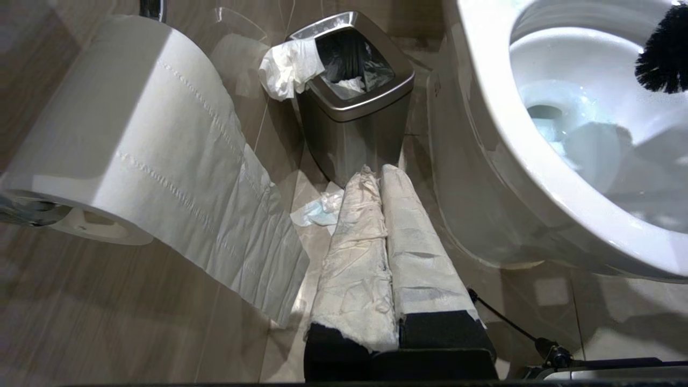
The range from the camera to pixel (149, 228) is 15.9 cm.
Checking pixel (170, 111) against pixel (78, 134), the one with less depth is pixel (78, 134).
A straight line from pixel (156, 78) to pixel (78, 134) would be 4.4 cm long.
